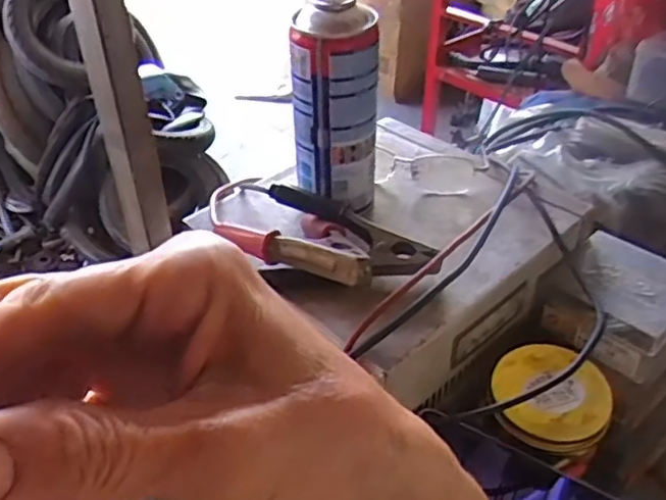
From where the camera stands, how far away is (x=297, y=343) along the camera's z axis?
17.0 centimetres

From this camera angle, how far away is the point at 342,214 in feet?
1.61

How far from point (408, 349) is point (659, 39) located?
528 mm

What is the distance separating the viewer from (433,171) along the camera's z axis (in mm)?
571

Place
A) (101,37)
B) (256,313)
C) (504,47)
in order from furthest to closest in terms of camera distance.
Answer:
(504,47) → (101,37) → (256,313)

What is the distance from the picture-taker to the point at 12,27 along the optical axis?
1784 mm

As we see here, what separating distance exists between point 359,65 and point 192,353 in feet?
1.10

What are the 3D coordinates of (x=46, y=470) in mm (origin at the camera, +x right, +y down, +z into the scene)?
(-60, 46, 137)

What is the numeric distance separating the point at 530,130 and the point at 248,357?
70.7 cm

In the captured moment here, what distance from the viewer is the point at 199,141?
6.731 feet

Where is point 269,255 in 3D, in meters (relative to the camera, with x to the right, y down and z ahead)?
(-0.043, 0.004, 0.452)

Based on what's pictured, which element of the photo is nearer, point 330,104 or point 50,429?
point 50,429

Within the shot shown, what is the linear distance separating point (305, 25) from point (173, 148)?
1.63 m

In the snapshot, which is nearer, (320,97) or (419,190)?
(320,97)

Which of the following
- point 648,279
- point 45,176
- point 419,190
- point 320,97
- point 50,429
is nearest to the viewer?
point 50,429

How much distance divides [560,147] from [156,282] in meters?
0.62

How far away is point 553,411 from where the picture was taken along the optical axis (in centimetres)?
45.9

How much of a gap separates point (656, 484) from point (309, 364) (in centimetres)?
49.3

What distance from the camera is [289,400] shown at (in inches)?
6.34

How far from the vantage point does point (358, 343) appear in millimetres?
438

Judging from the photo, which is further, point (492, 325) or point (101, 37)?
point (492, 325)

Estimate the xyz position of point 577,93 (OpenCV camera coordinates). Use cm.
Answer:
(31.0, -19.8, 84.9)

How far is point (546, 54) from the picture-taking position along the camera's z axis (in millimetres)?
1024
